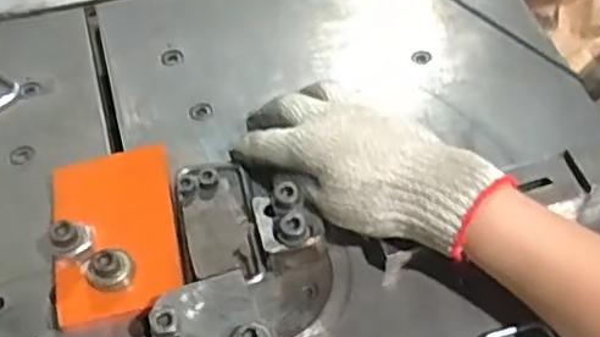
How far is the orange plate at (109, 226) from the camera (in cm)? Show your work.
Endpoints: (116, 153), (116, 319)
Physical size ≈ 10.9 cm
Size in pixels = 319 − 153 = 166 px
Focal length ≈ 690 px
Depth = focal length × physical size / size in pixels = 690 × 10.9 / 166 = 45.3 cm
